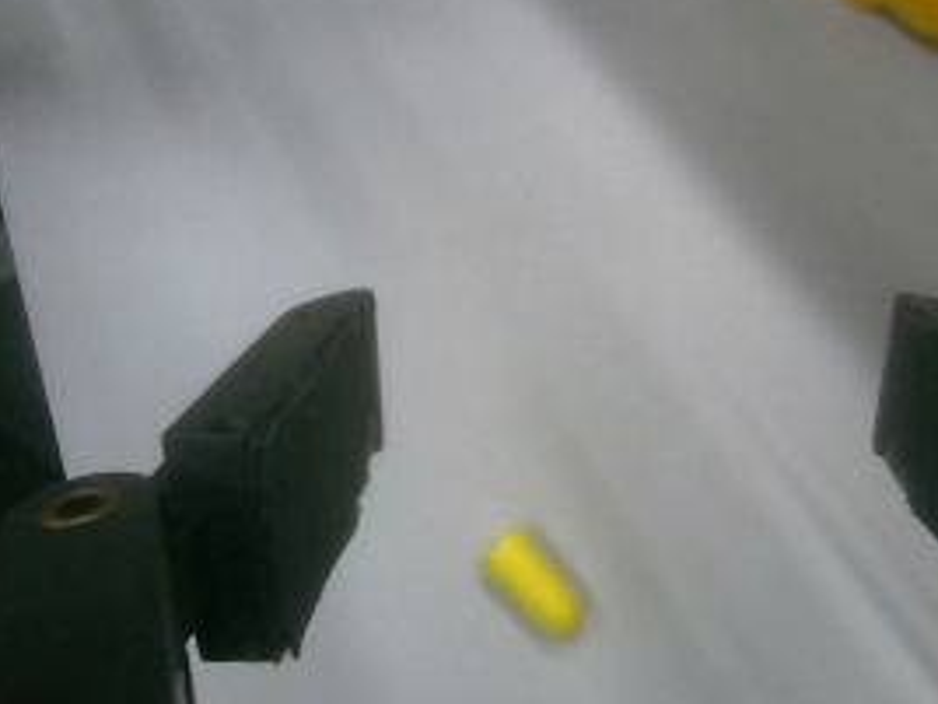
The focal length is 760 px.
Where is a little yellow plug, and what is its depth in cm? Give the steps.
Position in the image: (533, 583)
Edges: (496, 543), (580, 627)
Size in pixels = sqrt((580 - 496)^2 + (627 - 543)^2) = 119 px
Actual size: about 2.6 cm
Distance from the camera = focal length * actual size / size in pixels = 760 * 2.6 / 119 = 16.6 cm
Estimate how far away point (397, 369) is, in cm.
20.3
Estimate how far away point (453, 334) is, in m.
0.207
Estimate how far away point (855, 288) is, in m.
0.209
